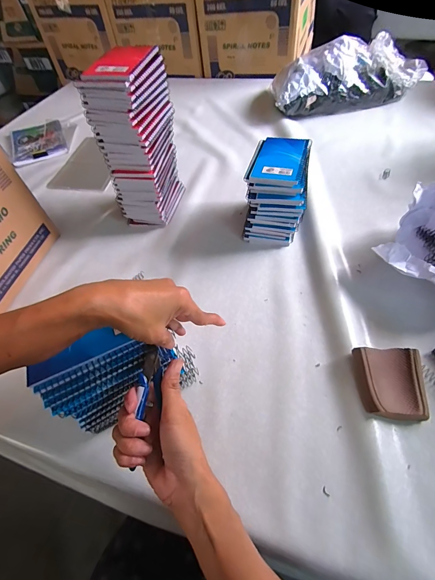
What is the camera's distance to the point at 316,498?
1.106 feet

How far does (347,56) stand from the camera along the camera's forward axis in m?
0.83

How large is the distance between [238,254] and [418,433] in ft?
1.30

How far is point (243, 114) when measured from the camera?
935 millimetres

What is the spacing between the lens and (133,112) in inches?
17.96

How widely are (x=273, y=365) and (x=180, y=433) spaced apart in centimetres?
20.0

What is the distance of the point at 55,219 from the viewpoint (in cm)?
68.5

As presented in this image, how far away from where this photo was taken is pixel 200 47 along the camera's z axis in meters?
1.07

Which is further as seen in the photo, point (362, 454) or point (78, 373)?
point (362, 454)

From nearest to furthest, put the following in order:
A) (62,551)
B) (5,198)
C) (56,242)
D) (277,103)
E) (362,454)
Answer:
(362,454), (5,198), (56,242), (277,103), (62,551)

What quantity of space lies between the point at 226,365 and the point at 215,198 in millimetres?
419

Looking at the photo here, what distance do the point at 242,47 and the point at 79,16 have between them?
2.166ft

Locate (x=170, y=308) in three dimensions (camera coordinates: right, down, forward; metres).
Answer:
(-0.045, 0.018, 0.280)

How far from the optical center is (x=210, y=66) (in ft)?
3.65

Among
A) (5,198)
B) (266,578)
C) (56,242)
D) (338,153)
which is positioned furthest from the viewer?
(338,153)

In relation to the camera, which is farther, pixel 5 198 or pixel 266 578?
pixel 5 198

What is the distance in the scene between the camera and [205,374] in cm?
43.9

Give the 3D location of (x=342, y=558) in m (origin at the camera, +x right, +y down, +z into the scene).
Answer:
(0.132, 0.284, 0.306)

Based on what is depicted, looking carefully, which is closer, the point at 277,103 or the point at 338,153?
the point at 338,153

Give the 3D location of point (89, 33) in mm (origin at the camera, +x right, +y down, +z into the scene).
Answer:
(-517, -1036, 1157)

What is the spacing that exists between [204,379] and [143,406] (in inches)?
5.52

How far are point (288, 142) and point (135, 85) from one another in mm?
282

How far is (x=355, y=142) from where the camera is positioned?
78.2cm
